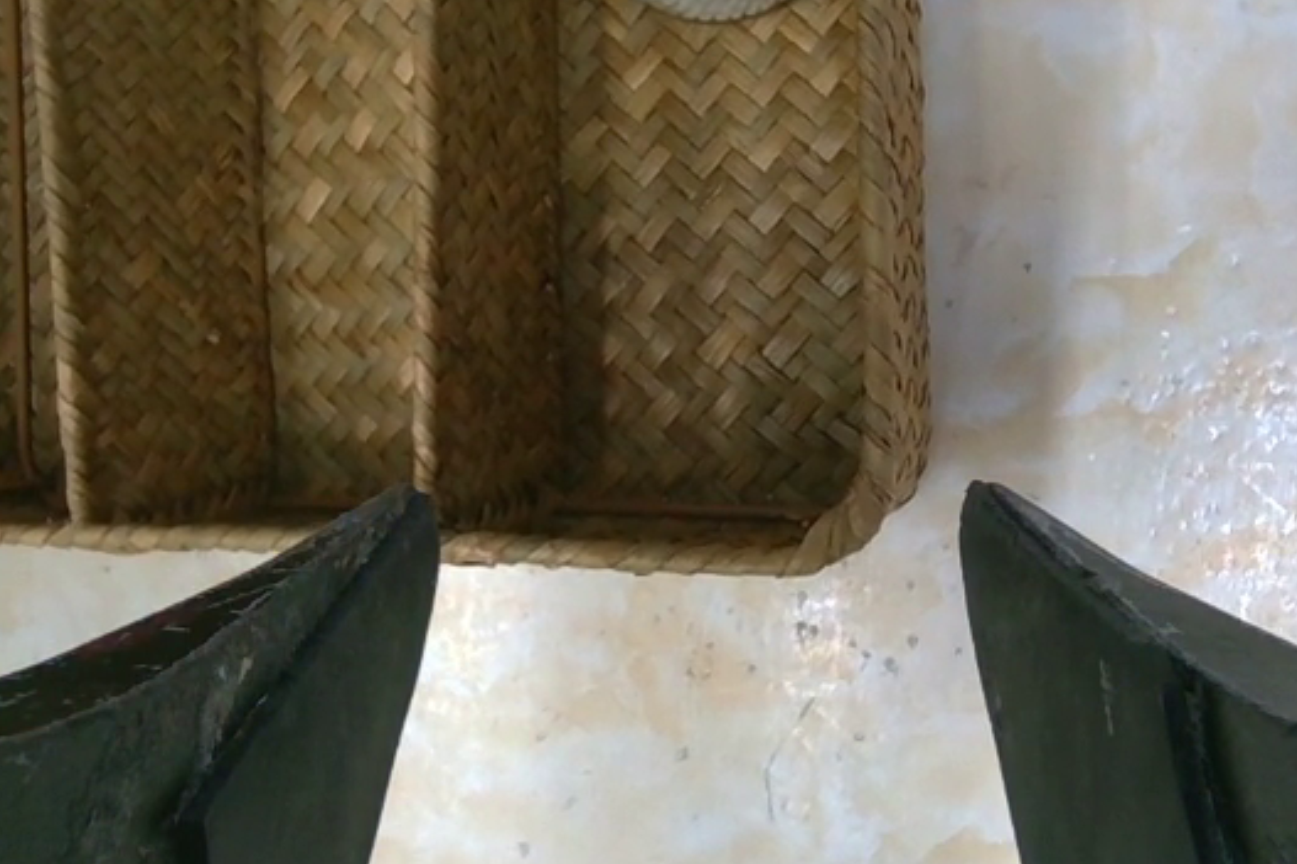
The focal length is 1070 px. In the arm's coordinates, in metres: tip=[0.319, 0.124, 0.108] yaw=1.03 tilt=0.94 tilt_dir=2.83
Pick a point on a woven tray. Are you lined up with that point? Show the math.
Woven tray: at (301, 215)
Spot straight below the gripper: (825, 465)
Offset right in the picture: about -0.135 m
Offset up in the picture: about 0.060 m
Picture right, in the arm's axes = (cos(yaw), sin(yaw)) = (cos(1.03), sin(1.03)) = (0.515, 0.857)
Picture up, in the arm's axes = (-sin(yaw), cos(yaw)) = (-0.857, 0.515)
Move = offset right * picture right + offset up * picture up = -0.135 * (0.515, 0.857) + 0.060 * (-0.857, 0.515) = (-0.121, -0.085) m
New position = tip + move = (0.319, 0.124) + (-0.121, -0.085) = (0.198, 0.039) m
Length of the move = sqrt((-0.121)^2 + (-0.085)^2) = 0.148 m
Lined up (within 0.02 m)? 0.148 >= 0.02, so no
